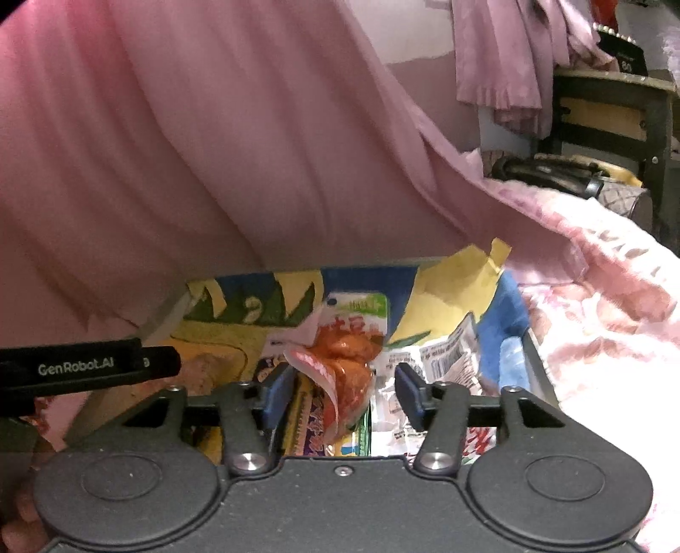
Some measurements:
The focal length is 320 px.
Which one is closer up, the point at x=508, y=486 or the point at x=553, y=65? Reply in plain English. Of the point at x=508, y=486 and the point at x=553, y=65, the shallower in depth is the point at x=508, y=486.
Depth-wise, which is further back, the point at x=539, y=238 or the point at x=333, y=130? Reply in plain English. For the point at x=539, y=238 versus the point at x=333, y=130, the deeper object is the point at x=333, y=130.
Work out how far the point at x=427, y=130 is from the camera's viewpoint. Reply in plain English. From where the picture was taken, the point at x=427, y=130 is about 12.8 in away.
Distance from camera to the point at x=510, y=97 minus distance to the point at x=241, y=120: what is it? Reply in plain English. Subtracting the depth of the point at x=241, y=120 from that of the point at x=510, y=97 gives 6.1 in.
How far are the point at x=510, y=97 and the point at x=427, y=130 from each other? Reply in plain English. The real-world distance between the point at x=510, y=97 and the point at x=427, y=130 is approximately 12.2 in.
